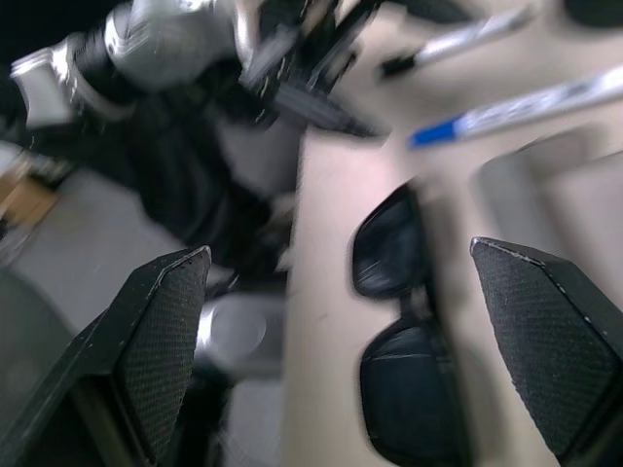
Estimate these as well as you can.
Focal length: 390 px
Input: the camera and the surface at (387, 346) more than 11 centimetres apart?
Output: Yes.
Input: Measure the straight-line distance from the surface at (496, 246) to the surface at (186, 305).
Output: 7.3 centimetres.
Input: Please tell me the depth of the surface at (458, 393) as seen from the camera.
Output: 15.8 centimetres.
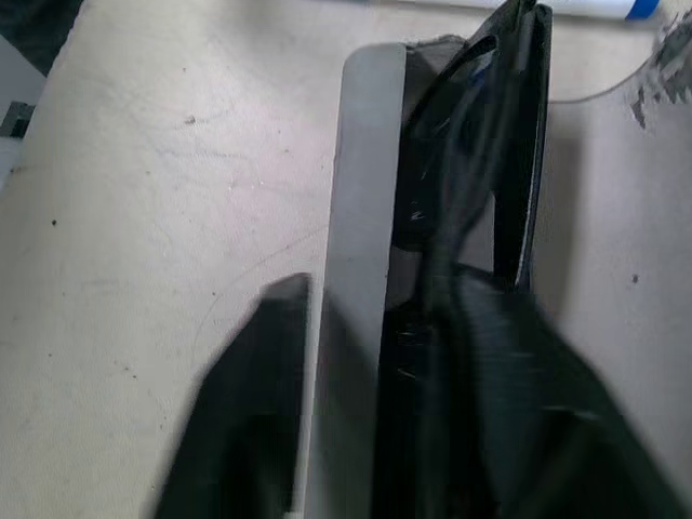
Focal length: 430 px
Input: the camera and the surface at (401, 247) more than 7 centimetres apart?
Output: Yes.
Input: Measure the straight-line distance from the surface at (401, 247) to the surface at (121, 31).
Output: 16.5 centimetres.
Input: Please tell me the depth of the surface at (165, 318) as seen from the camera.
Output: 14.3 centimetres.
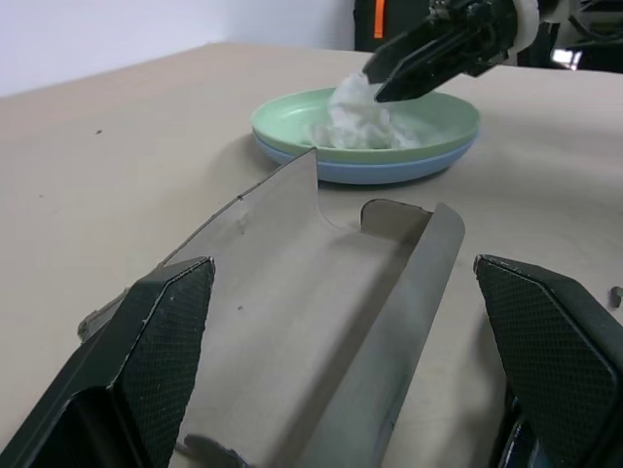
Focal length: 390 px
Input: the camera and the surface at (265, 136) more than 60 centimetres apart?
Output: No.
Input: Measure the straight-line distance from the surface at (415, 207) to the surface at (529, 19).
Output: 14.2 centimetres.
Input: Please tell me the depth of the surface at (415, 207) as seen from the camera.
Output: 21.0 centimetres.
